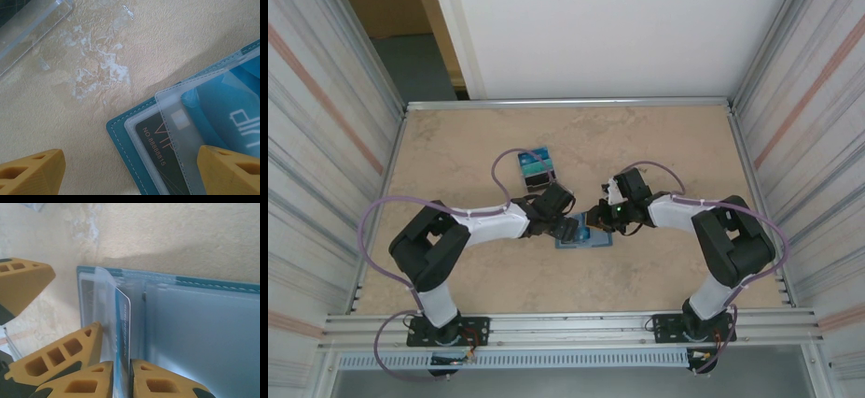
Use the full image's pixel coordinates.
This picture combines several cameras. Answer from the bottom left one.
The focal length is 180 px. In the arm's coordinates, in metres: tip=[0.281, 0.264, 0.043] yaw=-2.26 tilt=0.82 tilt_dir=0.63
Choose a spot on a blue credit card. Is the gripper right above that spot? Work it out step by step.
Blue credit card: at (122, 323)
Where the gripper would land: (156, 348)
Error right in the picture ~ -0.012 m
Error up in the picture ~ 0.018 m
Picture right, in the arm's axes = (cos(yaw), sin(yaw)) = (cos(-2.26), sin(-2.26)) = (-0.636, -0.772)
Picture up, in the arm's axes = (-sin(yaw), cos(yaw)) = (0.772, -0.636)
Move = error right * picture right + error up * picture up = -0.012 * (-0.636, -0.772) + 0.018 * (0.772, -0.636) = (0.022, -0.002) m
Target = tip + move = (0.281, 0.264) + (0.022, -0.002) = (0.303, 0.262) m
Distance to move = sqrt(0.022**2 + (-0.002)**2) = 0.022 m
Lined up (within 0.02 m)? 0.022 >= 0.02, so no
